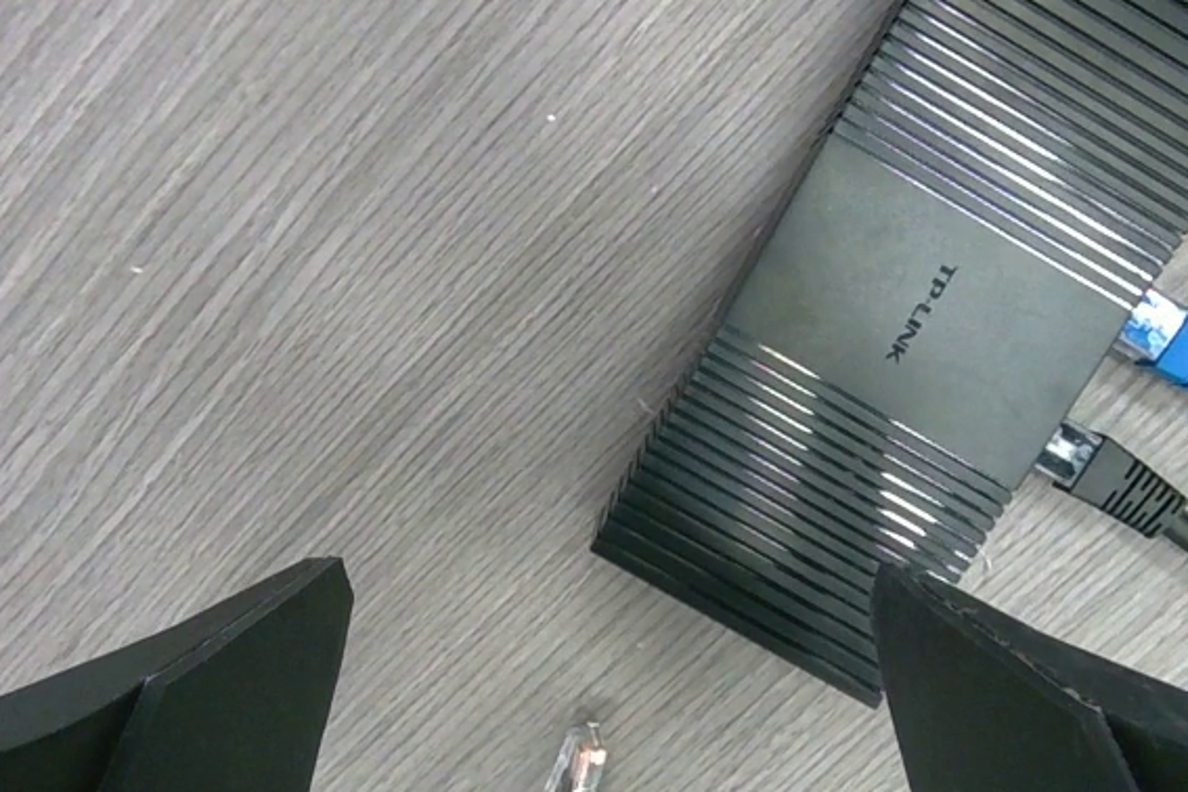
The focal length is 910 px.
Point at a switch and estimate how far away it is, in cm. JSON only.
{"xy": [952, 325], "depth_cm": 16.5}
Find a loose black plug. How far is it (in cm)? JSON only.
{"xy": [577, 772], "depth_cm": 19.8}
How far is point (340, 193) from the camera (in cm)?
19.2
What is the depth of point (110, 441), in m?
0.204
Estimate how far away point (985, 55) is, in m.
0.157
